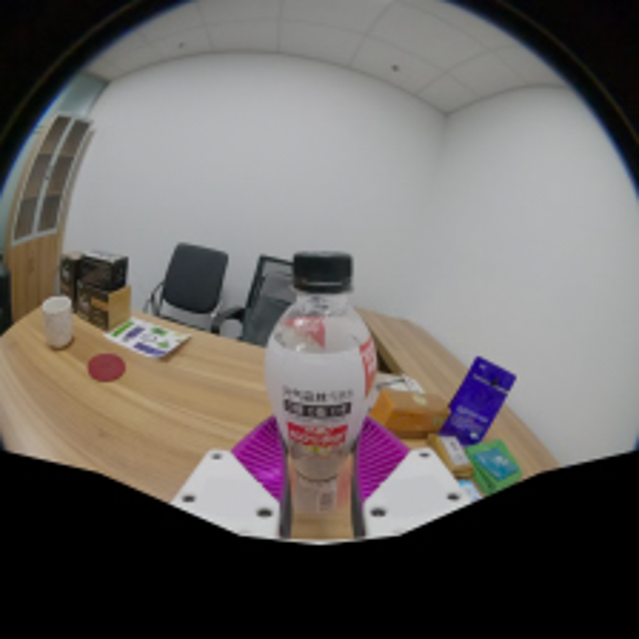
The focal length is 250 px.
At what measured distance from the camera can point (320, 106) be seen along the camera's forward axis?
1.291 meters

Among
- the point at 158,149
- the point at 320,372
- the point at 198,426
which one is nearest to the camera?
the point at 320,372

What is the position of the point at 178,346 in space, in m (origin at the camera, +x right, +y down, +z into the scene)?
(-0.324, 0.064, 0.504)

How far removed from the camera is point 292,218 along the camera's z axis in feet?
5.093

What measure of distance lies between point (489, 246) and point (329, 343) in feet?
4.375

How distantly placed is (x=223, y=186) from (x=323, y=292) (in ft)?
5.608

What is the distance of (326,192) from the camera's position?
1521 mm

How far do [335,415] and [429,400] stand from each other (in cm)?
44.3

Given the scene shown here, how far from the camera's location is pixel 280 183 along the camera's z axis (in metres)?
1.466

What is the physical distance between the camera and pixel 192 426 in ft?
1.044

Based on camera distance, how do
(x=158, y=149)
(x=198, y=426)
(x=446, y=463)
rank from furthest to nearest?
(x=158, y=149) > (x=446, y=463) > (x=198, y=426)

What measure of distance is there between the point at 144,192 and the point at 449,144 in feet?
7.728

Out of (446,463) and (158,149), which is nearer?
(446,463)

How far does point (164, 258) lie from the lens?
150.3 centimetres

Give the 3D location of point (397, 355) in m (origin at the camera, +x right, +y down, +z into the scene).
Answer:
(0.292, 0.136, 0.899)

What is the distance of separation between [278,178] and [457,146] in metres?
1.343

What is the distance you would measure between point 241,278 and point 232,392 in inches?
52.25

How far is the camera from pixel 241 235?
1.544 meters

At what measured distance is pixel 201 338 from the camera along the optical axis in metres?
0.580

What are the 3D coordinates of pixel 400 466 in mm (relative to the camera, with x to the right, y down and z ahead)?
(34, 62, 88)

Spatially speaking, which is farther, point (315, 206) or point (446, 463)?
point (315, 206)

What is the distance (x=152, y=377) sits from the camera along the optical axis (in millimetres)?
375

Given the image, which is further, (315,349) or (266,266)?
(266,266)
